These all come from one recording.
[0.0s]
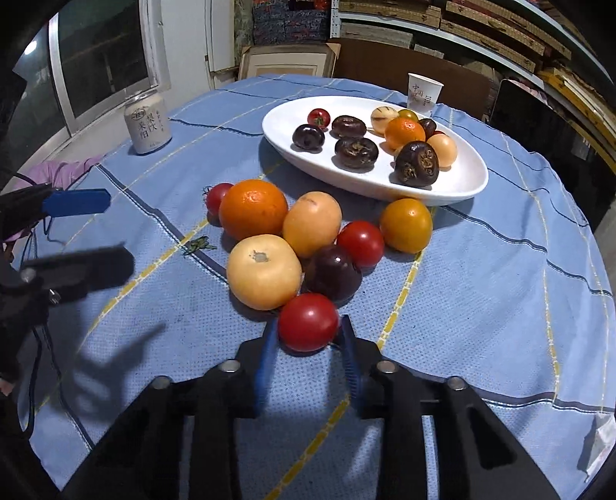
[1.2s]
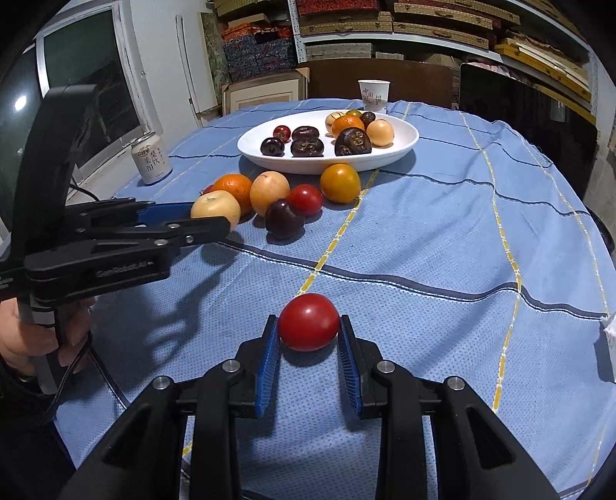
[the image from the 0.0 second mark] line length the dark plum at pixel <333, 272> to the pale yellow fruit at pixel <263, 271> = 0.035 m
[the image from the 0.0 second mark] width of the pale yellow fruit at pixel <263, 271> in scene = 0.040 m
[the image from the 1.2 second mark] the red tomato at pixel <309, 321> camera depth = 0.110 m
